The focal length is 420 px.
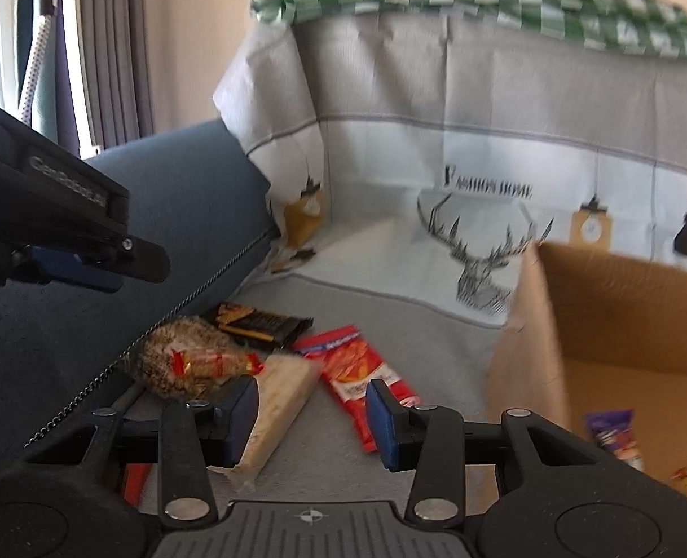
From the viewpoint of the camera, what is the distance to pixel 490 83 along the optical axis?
507mm

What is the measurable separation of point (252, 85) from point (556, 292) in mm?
439

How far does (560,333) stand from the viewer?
324mm

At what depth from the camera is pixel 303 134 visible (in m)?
0.517

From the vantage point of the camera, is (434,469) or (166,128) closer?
(434,469)

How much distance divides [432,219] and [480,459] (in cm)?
49.9

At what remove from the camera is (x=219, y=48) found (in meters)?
0.782

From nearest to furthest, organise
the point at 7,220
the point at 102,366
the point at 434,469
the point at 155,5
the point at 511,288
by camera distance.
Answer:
the point at 434,469 < the point at 7,220 < the point at 102,366 < the point at 511,288 < the point at 155,5

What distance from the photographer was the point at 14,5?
0.548m

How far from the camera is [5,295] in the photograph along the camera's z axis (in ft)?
0.654

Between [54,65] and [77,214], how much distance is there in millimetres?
737

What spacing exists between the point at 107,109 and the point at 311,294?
68.2 centimetres

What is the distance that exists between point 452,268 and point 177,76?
75.6cm

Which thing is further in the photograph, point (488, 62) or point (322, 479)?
point (488, 62)

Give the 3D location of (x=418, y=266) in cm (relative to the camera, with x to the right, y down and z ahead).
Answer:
(9.3, -1.5, 51.7)

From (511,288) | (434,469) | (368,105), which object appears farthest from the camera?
(368,105)

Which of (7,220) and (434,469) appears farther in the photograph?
(7,220)

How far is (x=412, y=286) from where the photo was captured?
47.7 centimetres

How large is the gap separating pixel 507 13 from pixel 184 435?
0.599 meters

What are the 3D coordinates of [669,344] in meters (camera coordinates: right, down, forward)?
(0.296, 0.056, 0.293)

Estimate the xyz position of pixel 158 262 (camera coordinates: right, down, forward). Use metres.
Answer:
(-0.086, -0.008, 0.183)

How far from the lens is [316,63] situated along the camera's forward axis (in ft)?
1.790

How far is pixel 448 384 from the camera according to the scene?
1.123ft
